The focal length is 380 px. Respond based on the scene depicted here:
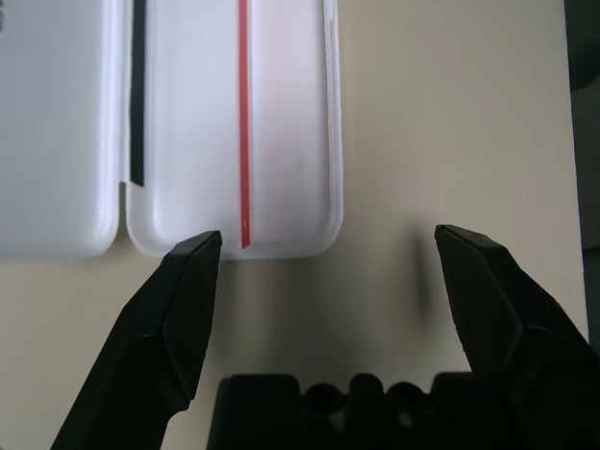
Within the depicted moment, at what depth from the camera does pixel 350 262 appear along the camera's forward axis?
0.145 metres

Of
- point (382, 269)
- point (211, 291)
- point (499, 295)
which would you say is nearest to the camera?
point (499, 295)

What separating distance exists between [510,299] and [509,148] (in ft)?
0.277

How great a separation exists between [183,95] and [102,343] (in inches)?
4.32

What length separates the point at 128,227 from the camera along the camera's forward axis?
15.0 centimetres

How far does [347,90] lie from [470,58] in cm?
4.9

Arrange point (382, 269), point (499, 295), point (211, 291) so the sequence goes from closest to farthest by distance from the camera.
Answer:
1. point (499, 295)
2. point (211, 291)
3. point (382, 269)

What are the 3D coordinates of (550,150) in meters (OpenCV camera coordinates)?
(0.092, -0.028, 0.139)

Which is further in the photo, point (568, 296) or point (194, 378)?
point (568, 296)

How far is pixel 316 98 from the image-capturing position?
153 mm

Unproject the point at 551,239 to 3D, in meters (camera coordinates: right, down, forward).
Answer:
(0.090, 0.005, 0.134)

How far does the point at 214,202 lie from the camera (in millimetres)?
153

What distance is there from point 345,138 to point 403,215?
0.126 ft

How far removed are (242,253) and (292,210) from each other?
1.02 inches

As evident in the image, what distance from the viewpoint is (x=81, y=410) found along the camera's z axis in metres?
0.063

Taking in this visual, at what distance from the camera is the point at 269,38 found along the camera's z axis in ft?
0.522

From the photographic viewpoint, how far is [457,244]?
0.105 meters

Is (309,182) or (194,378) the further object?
(309,182)

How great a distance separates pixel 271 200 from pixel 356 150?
0.039 m

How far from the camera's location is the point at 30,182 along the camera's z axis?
0.119 metres

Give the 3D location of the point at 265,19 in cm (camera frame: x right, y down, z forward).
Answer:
(-1.4, -8.7, 16.1)

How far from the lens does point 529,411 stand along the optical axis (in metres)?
0.074

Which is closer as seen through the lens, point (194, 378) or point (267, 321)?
point (194, 378)
